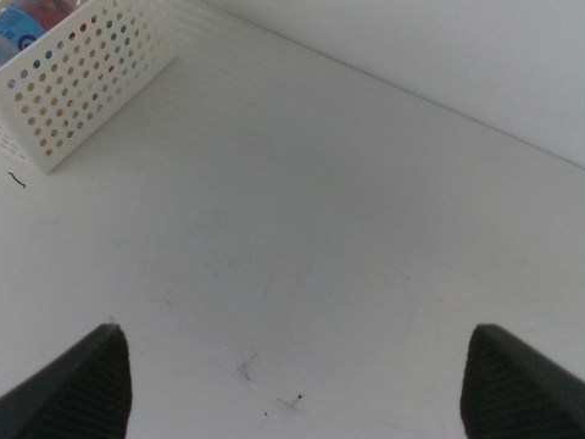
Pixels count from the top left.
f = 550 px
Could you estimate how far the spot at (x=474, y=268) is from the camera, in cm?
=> 51
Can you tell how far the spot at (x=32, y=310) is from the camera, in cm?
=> 49
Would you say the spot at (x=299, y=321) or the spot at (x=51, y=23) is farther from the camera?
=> spot at (x=51, y=23)
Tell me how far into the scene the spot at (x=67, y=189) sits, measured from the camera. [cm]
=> 57
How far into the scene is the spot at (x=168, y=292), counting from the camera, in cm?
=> 50
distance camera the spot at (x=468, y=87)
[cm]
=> 60
